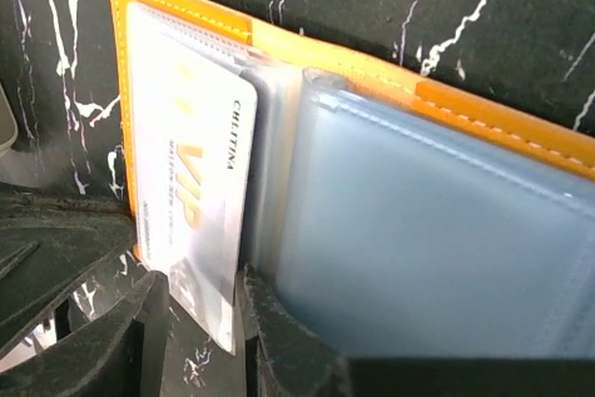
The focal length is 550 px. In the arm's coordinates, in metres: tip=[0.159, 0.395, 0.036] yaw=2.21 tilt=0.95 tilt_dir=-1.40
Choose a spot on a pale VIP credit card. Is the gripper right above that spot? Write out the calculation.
Pale VIP credit card: at (191, 99)
Spot straight below the gripper: (222, 270)
Offset right in the image ≈ -0.010 m
Offset up in the image ≈ 0.047 m
Image right, in the arm's axes = (cos(yaw), sin(yaw)) = (cos(2.21), sin(2.21)) = (-0.597, 0.803)
Image up, in the arm's axes = (-sin(yaw), cos(yaw)) = (-0.803, -0.597)
Move = offset right × image right + offset up × image up = -0.010 × (-0.597, 0.803) + 0.047 × (-0.803, -0.597) = (-0.032, -0.036) m
Target = tip + move = (0.159, 0.395) + (-0.032, -0.036) = (0.127, 0.359) m
Length of the move = √((-0.032)² + (-0.036)²) = 0.048 m
Lined up (within 0.02 m)? 0.048 ≥ 0.02, so no
